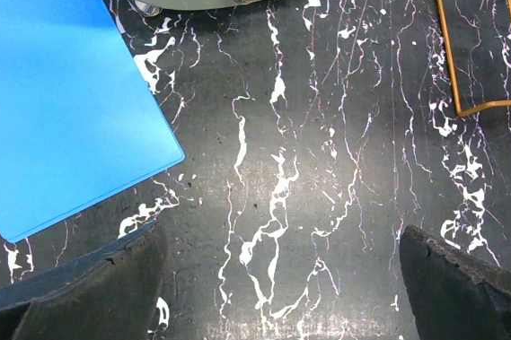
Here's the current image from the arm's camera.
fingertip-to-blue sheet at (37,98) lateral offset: Left: 8.3 in
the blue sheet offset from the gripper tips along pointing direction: 7.2 in
